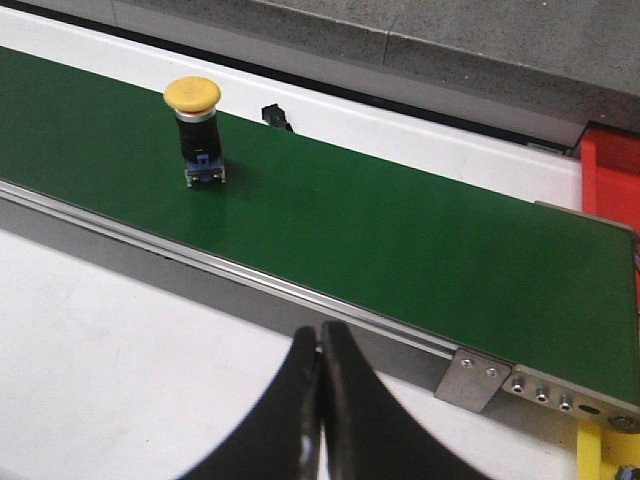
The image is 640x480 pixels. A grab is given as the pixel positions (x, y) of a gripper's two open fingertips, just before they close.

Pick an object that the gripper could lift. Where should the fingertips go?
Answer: [[154, 132], [239, 125]]

